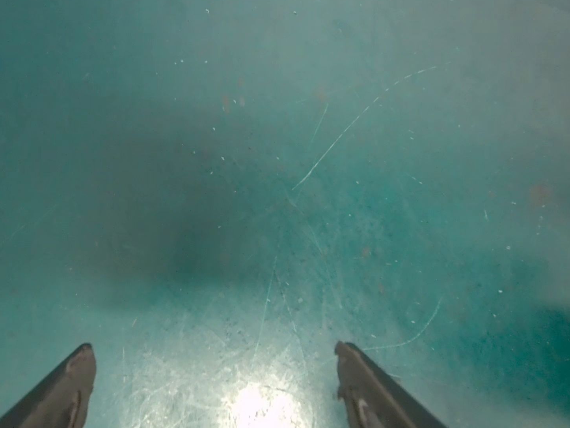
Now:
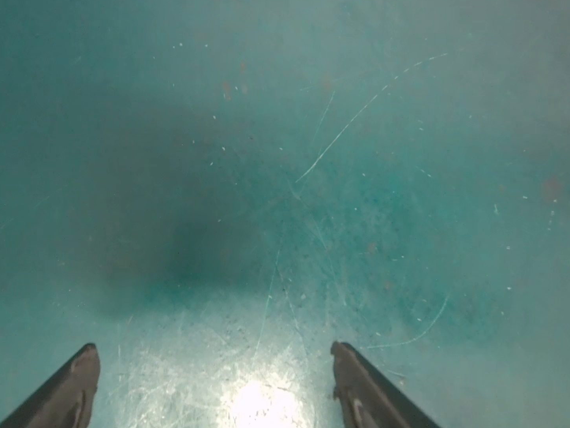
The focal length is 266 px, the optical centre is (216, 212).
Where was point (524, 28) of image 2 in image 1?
[509, 42]
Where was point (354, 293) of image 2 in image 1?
[349, 297]
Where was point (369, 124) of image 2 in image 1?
[362, 134]
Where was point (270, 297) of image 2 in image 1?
[268, 301]
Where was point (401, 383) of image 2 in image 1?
[397, 384]
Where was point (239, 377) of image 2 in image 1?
[239, 378]
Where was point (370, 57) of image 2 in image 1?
[362, 70]
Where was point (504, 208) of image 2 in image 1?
[493, 214]
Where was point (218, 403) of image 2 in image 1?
[218, 403]
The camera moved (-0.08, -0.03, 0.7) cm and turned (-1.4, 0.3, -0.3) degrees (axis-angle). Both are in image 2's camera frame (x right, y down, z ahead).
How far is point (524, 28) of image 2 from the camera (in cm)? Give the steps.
Match in image 1: (509, 42)
Lens distortion: small, but non-square pixels can throw off triangulation
Depth by eye ≈ 17.6 cm
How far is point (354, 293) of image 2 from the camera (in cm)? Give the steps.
Match in image 1: (349, 297)
Lens distortion: small, but non-square pixels can throw off triangulation
Depth by eye ≈ 15.4 cm
